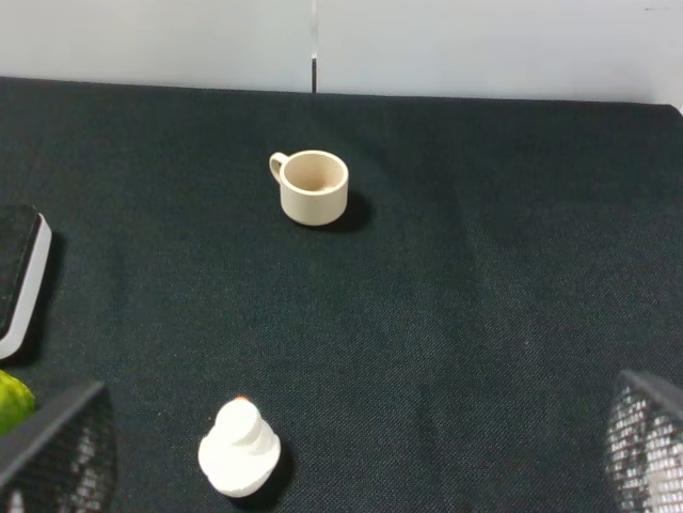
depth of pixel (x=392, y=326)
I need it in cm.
around 46.4 centimeters
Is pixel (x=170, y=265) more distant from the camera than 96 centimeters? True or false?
false
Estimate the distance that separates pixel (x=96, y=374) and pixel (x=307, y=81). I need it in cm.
around 37.1 centimeters
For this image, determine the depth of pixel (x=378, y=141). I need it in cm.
around 60.8 centimeters
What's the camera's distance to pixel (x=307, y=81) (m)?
around 0.666 meters
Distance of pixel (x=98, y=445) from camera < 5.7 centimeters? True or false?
false
